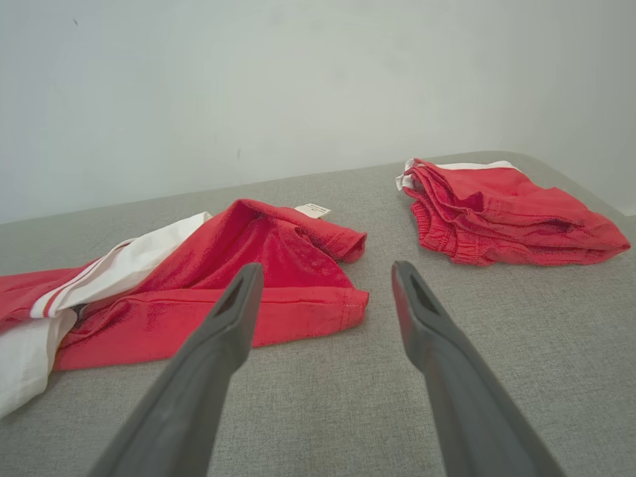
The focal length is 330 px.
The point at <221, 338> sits 8.0 cm from the camera.
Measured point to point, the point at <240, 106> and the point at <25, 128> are 39.1 cm apart.
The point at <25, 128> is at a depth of 60.3 cm.
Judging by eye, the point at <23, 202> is 67.8 cm from the camera.
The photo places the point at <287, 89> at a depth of 58.0 cm.
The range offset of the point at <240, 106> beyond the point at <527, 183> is 24.1 cm.
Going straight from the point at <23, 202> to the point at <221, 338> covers 83.4 cm.
